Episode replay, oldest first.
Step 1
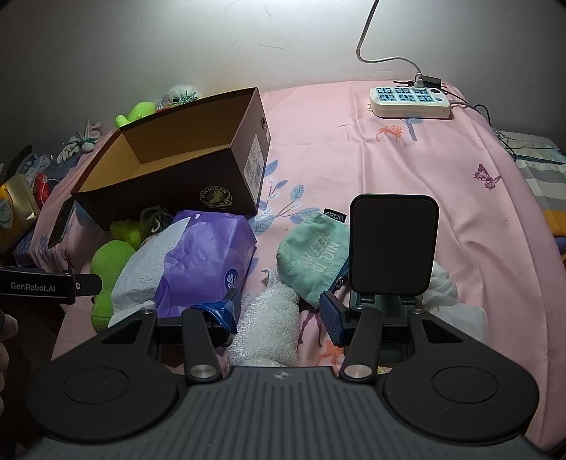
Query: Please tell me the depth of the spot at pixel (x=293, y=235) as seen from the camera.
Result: 289 mm
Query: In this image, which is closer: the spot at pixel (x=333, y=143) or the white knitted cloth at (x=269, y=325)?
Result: The white knitted cloth at (x=269, y=325)
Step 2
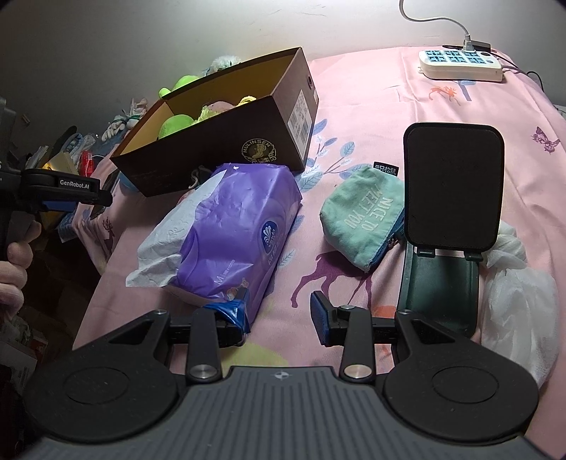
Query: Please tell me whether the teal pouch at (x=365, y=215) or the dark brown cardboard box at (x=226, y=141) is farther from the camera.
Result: The dark brown cardboard box
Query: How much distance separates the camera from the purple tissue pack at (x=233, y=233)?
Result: 220 mm
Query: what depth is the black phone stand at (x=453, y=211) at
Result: 144 mm
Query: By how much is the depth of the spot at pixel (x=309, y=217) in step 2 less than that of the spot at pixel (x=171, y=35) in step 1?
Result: 224 mm
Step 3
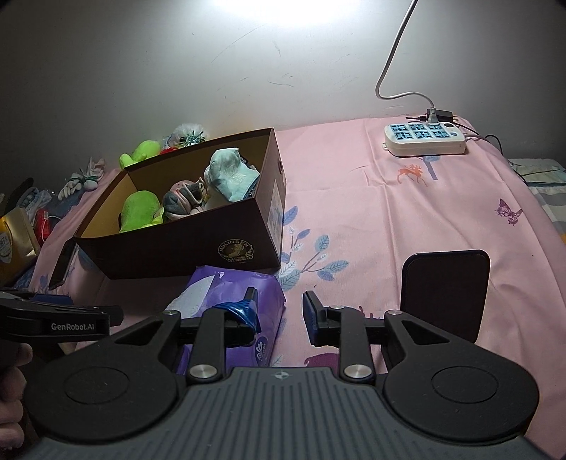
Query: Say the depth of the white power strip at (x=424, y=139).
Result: 427 mm
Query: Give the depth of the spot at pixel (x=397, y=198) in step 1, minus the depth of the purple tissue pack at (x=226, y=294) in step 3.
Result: -59 mm
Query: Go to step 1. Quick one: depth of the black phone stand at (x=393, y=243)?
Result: 189 mm
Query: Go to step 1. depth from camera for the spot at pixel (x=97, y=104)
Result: 663 mm
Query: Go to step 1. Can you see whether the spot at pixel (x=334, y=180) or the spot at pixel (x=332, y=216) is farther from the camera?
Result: The spot at pixel (x=334, y=180)
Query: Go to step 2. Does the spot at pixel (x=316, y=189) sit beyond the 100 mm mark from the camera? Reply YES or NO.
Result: YES
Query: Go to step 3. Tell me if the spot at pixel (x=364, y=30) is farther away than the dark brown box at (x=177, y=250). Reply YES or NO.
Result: YES
